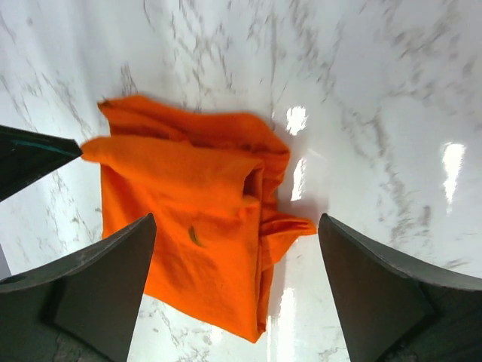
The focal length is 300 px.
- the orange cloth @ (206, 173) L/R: left
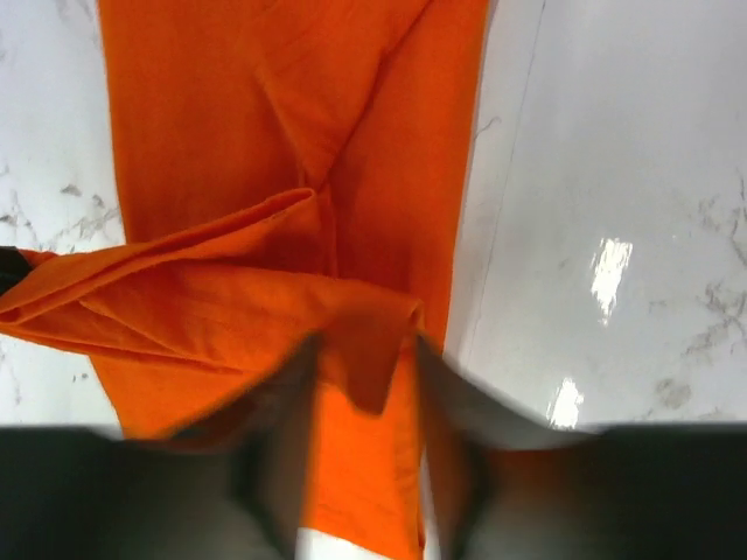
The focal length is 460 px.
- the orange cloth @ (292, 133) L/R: left
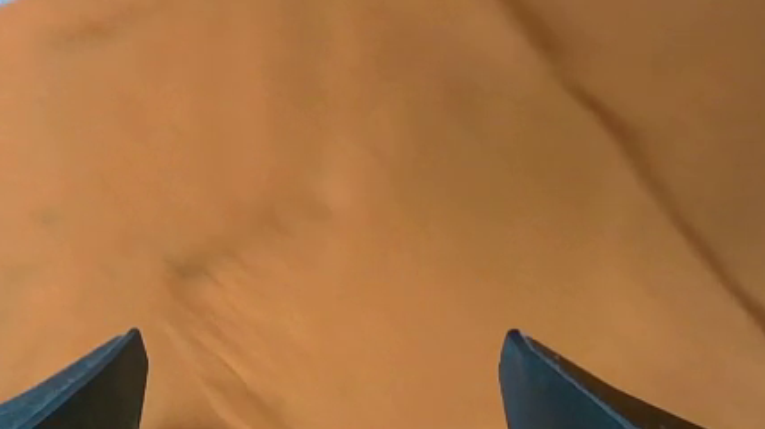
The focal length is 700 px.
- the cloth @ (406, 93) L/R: right
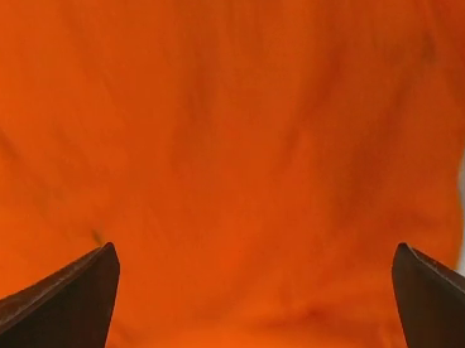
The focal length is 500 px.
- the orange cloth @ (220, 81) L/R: left
